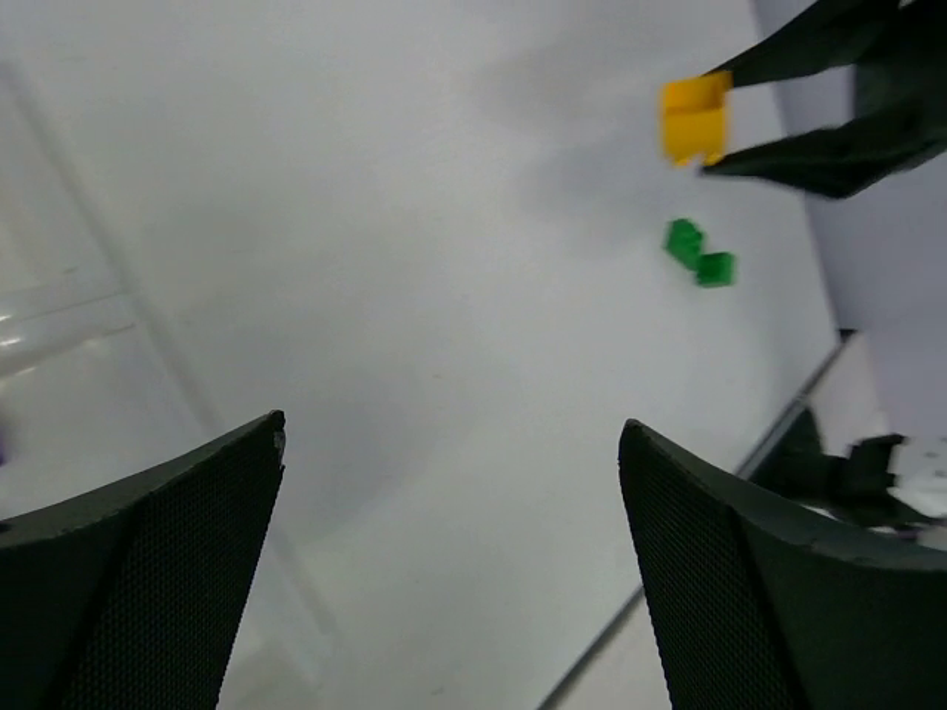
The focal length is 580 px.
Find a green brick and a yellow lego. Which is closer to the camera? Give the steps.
Green brick: pixel (718, 266), depth ≈ 58.1 cm
Yellow lego: pixel (691, 102), depth ≈ 27.3 cm
Depths: 27.3 < 58.1
Answer: yellow lego
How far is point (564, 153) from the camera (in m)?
0.498
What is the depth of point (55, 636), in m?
0.069
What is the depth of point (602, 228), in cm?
52.5
